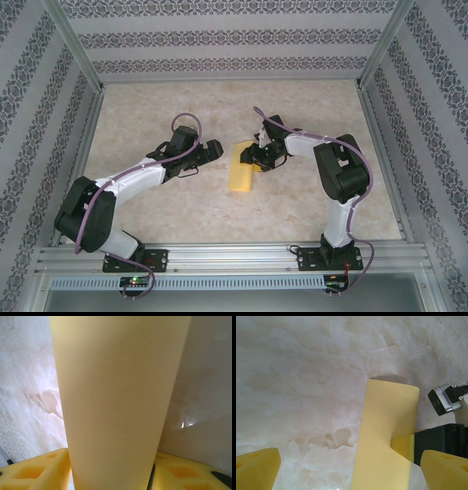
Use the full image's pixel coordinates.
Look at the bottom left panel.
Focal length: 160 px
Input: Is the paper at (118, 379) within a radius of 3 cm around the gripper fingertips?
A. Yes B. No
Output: B
